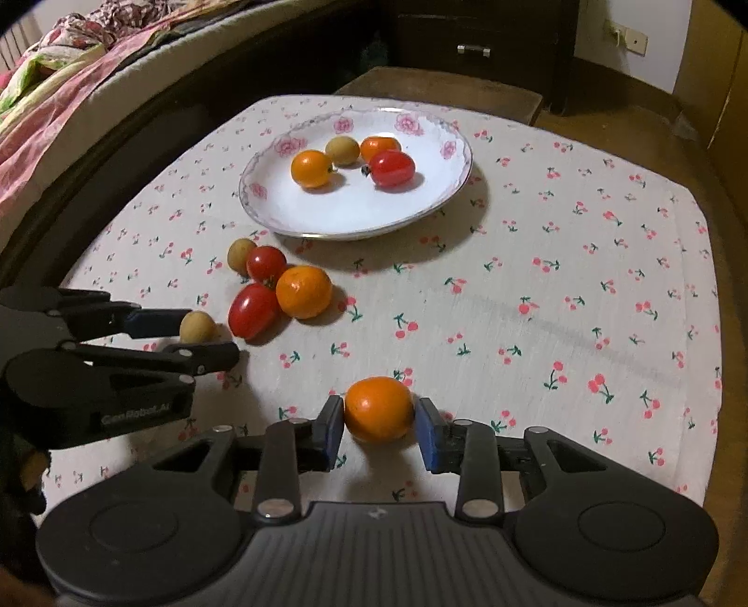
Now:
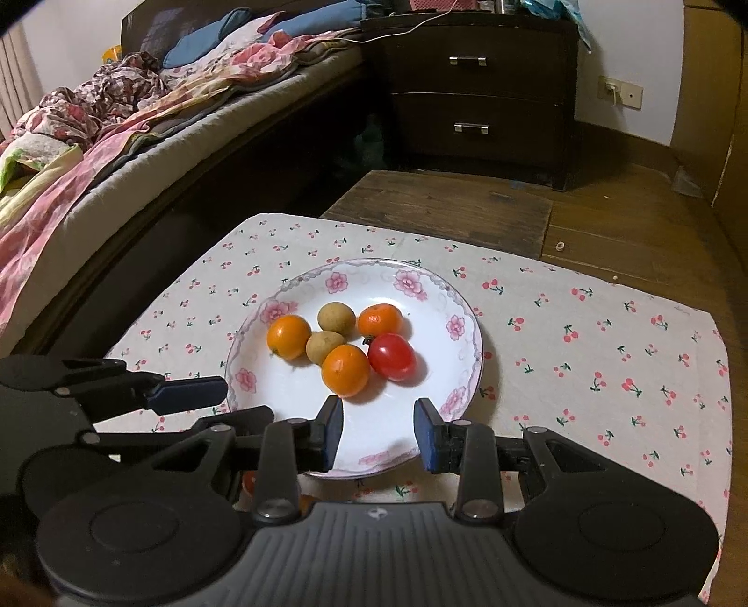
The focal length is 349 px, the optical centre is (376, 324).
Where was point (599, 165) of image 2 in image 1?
[598, 101]
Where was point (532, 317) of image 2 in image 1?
[517, 158]
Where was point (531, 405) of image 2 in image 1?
[518, 214]
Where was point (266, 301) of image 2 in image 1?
[280, 136]
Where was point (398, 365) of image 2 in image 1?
[393, 167]
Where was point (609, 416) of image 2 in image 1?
[592, 233]
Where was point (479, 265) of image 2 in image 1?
[472, 121]
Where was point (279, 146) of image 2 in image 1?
[289, 50]
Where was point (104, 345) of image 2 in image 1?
[116, 208]
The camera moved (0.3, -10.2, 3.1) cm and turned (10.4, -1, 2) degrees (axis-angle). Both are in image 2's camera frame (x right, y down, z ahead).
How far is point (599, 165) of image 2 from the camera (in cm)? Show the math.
In image 1: (598, 101)
Lens distortion: too large to triangulate
Depth: about 95.3 cm
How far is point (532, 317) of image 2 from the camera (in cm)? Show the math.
In image 1: (517, 158)
Lens distortion: too large to triangulate
Depth: about 27.4 cm
